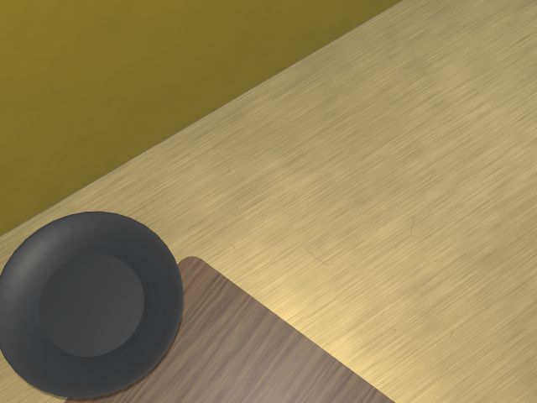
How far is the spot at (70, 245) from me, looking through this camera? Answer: 24.8 inches
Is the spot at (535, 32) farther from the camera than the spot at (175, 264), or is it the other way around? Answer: the spot at (535, 32)
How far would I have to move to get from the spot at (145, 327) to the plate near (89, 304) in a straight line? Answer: 2.1 inches
